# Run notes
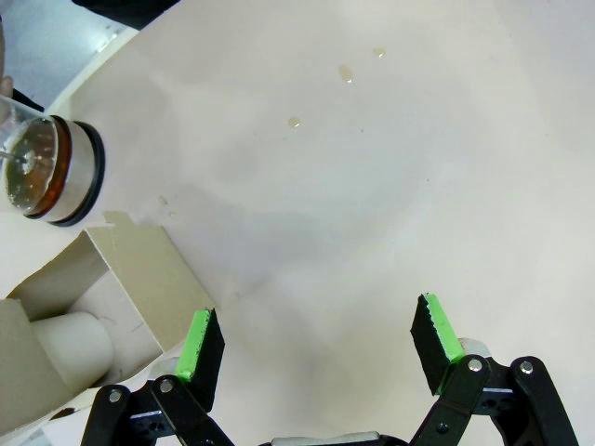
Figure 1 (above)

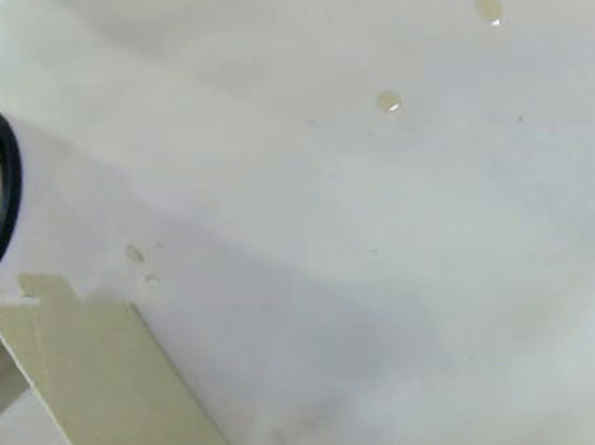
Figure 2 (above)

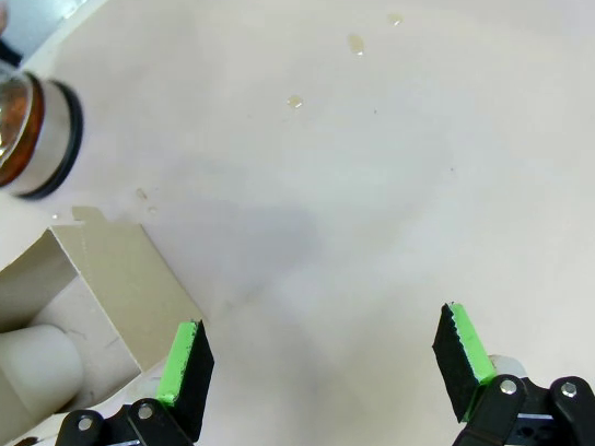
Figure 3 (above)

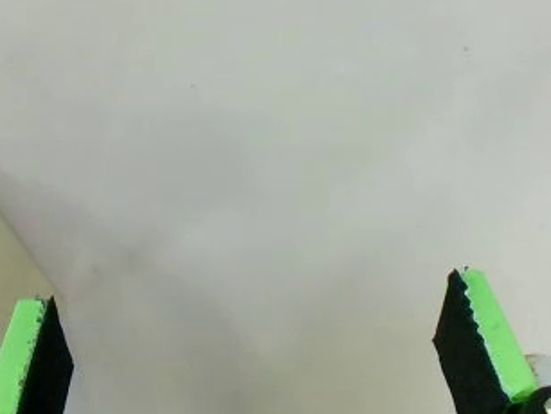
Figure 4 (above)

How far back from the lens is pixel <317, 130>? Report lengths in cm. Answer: approx. 25.4 cm
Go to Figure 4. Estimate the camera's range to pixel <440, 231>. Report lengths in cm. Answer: approx. 25.6 cm
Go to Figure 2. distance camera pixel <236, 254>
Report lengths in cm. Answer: approx. 26.4 cm
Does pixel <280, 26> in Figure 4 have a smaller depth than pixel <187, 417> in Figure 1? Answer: nope
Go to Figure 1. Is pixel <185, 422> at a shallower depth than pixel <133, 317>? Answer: yep
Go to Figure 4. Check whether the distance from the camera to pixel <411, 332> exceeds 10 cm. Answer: yep
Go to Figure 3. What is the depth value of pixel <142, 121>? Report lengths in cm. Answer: approx. 26.8 cm
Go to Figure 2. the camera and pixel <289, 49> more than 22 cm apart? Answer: yep
